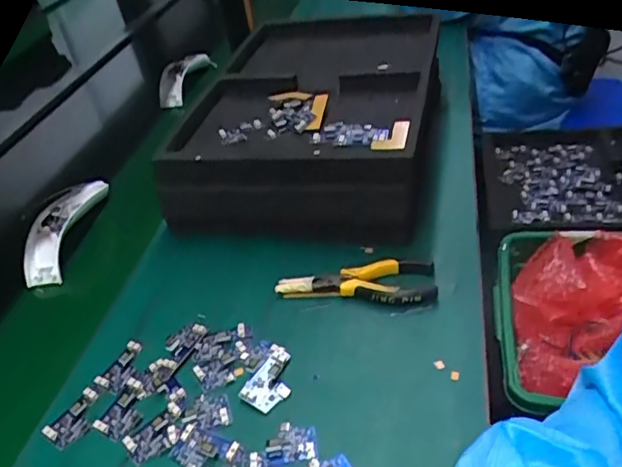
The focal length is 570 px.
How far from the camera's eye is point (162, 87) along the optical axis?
1.051m

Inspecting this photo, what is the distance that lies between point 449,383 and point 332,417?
4.11 inches

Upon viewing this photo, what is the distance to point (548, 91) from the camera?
122.8cm

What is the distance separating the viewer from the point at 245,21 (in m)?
0.948

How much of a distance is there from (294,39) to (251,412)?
74.2 cm

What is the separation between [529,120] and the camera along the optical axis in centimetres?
126.0

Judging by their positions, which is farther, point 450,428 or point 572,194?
point 572,194

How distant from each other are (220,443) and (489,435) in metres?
0.224

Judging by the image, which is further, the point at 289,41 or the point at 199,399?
the point at 289,41

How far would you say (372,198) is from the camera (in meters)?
0.595

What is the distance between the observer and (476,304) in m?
0.557

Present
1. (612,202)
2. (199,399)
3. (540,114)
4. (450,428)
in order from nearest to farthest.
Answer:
(450,428), (199,399), (612,202), (540,114)

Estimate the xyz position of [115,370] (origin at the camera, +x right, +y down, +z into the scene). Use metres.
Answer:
(-0.189, 0.133, 0.553)

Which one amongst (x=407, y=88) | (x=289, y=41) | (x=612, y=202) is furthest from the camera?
(x=289, y=41)

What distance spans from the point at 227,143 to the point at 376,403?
37.4 centimetres

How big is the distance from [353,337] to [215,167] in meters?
0.234

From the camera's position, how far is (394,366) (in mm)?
507

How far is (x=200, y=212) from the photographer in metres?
0.665

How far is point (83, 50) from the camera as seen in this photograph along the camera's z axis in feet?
8.377

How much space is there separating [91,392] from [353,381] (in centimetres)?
24.4

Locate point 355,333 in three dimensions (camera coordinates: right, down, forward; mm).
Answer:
(42, 96, 543)

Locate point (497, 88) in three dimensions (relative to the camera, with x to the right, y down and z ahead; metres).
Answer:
(0.386, -0.301, 1.182)

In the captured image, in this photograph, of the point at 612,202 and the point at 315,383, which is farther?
the point at 612,202
